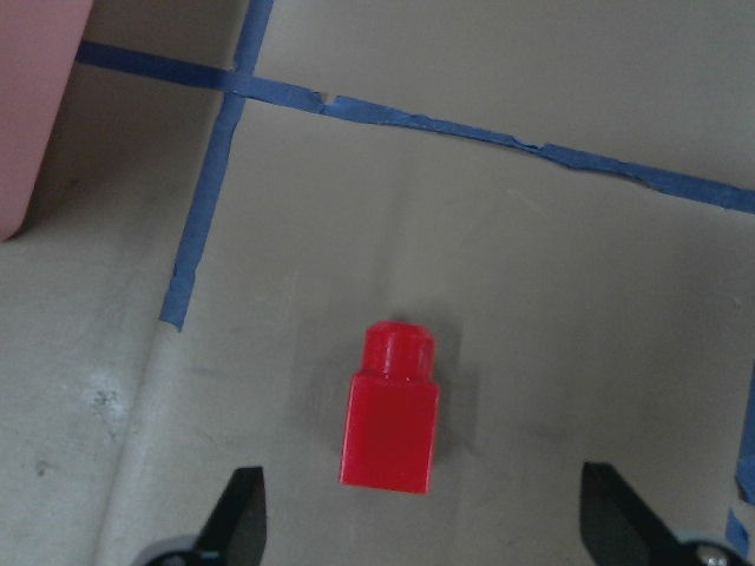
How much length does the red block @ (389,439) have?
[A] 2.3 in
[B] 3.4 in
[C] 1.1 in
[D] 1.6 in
A
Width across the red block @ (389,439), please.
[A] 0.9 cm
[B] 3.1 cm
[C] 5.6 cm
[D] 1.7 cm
B
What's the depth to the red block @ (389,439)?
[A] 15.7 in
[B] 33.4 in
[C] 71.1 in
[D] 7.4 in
D
